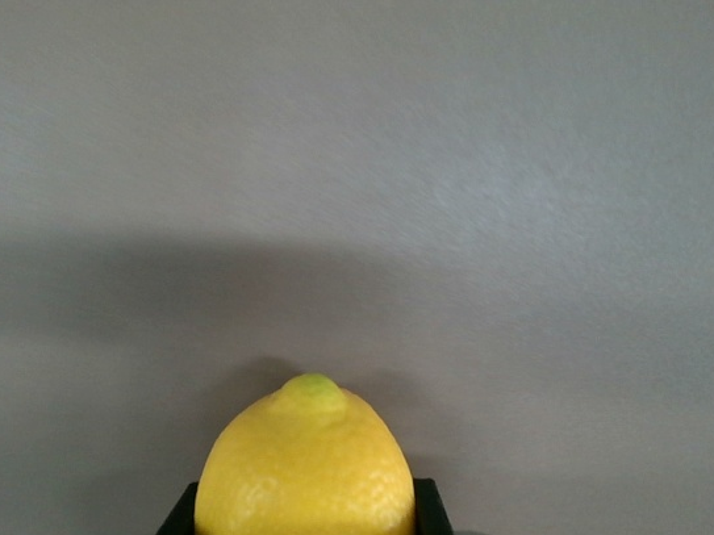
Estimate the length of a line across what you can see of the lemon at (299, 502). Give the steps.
Real size: about 5.6 cm
Opposite edges: (196, 502), (413, 502)
Size in pixels = 413 - 196 = 217 px
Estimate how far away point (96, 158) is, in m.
0.15
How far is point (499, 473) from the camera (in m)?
0.17
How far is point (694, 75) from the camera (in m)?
0.15
